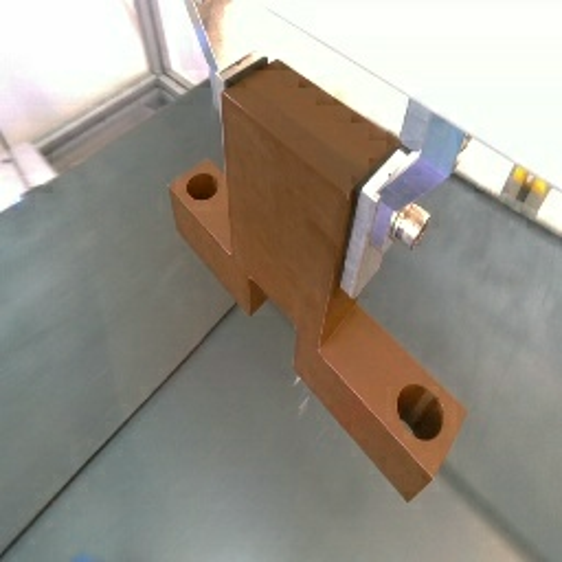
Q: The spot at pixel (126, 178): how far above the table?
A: It's 140mm up.
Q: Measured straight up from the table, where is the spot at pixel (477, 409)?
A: Its height is 52mm.
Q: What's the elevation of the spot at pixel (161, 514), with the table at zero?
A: It's 0mm up.
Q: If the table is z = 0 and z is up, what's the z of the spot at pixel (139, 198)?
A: Its height is 124mm.
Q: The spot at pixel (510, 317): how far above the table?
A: It's 105mm up.
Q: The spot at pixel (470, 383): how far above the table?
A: Its height is 61mm.
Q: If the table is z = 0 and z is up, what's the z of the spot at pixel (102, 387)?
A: It's 38mm up.
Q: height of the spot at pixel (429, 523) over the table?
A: It's 0mm up.
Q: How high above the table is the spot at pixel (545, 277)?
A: It's 133mm up.
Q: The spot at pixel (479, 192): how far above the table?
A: It's 154mm up.
